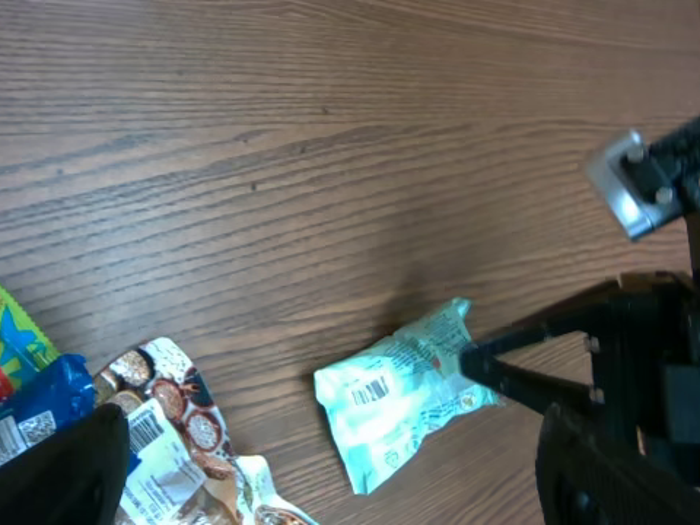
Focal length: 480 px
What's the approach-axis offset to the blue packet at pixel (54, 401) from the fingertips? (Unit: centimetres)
Approximately 8 cm.

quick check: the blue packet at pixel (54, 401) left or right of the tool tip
Left.

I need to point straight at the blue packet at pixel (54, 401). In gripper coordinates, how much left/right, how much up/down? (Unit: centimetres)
11 cm left, 7 cm down.

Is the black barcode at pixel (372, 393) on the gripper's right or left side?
Right.

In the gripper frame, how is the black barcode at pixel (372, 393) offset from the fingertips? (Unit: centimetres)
3 cm right, 12 cm down, 15 cm forward.

